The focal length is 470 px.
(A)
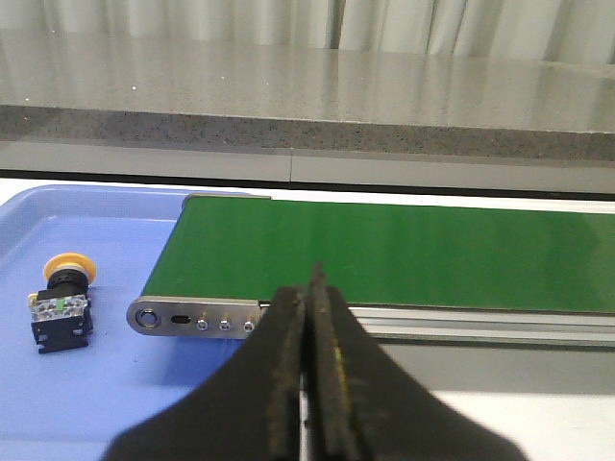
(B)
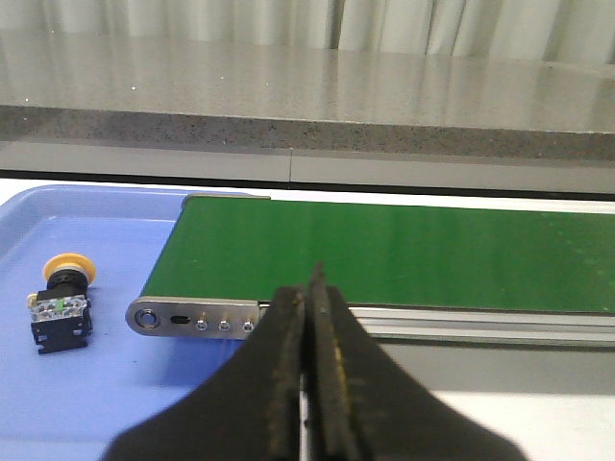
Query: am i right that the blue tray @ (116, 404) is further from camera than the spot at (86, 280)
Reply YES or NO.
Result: NO
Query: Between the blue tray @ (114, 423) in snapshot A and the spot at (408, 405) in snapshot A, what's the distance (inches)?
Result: 11.0in
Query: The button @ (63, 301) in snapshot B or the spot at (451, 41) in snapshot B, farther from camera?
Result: the spot at (451, 41) in snapshot B
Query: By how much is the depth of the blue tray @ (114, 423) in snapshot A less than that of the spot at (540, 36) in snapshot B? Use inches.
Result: 33.1in
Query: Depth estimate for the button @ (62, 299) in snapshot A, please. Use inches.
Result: 13.7in
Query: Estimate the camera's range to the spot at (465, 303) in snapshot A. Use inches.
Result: 12.2in
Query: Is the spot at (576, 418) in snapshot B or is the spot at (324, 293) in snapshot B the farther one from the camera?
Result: the spot at (576, 418) in snapshot B
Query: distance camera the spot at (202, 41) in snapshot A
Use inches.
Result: 43.0in
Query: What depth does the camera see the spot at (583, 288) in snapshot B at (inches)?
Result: 13.2in
